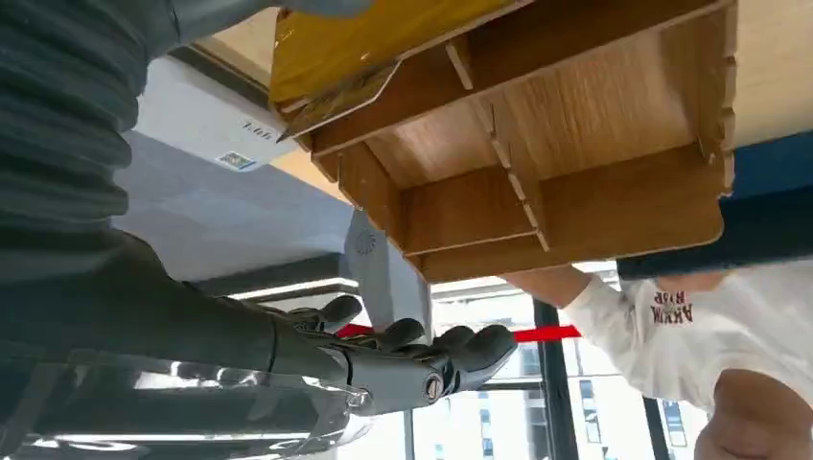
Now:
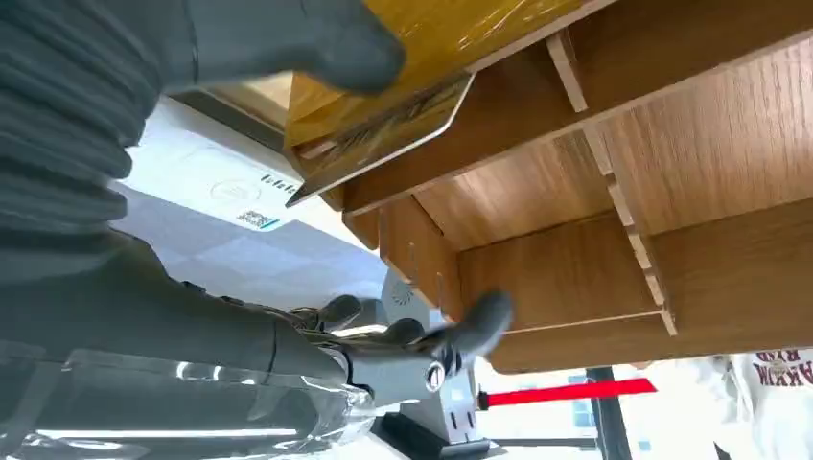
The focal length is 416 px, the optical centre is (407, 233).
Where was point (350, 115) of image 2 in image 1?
[319, 82]
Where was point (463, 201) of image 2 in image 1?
[404, 150]
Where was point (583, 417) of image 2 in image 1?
[529, 364]
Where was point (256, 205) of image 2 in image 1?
[237, 148]
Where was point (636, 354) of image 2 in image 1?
[522, 265]
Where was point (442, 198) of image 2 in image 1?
[388, 147]
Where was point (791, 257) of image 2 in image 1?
[624, 196]
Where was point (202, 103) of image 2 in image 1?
[197, 62]
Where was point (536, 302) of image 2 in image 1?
[455, 227]
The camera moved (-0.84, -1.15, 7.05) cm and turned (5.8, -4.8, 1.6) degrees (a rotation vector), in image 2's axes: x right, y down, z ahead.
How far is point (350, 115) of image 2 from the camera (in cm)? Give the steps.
In image 1: (319, 82)
Lens distortion: small
With the camera's turn undone = (319, 82) rotated by (-5.8, 4.8, -1.6) degrees = (354, 132)
Disparity in y = 132 − 115 = 17 px
Pixels from centre = 132 − 233 = -101 px
Depth = (focal length × move down − pixels from centre × move ahead) ÷ disparity = (416 × (-1.15) − (-101) × 7.05) ÷ 17 = (-478.4 − (-712.05)) ÷ 17 = 233.65 ÷ 17 = 13.7 cm
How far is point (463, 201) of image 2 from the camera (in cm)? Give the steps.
In image 1: (404, 150)
Lens distortion: small
With the camera's turn undone = (404, 150) rotated by (-5.8, 4.8, -1.6) degrees = (437, 193)
Disparity in x = 437 − 463 = -26 px
Pixels from centre = 437 − 407 = 30 px
Depth = (focal length × move right − pixels from centre × move ahead) ÷ disparity = (416 × (-0.84) − 30 × 7.05) ÷ (-26) = (-349.44 − 211.5) ÷ (-26) = -560.94 ÷ (-26) = 21.6 cm
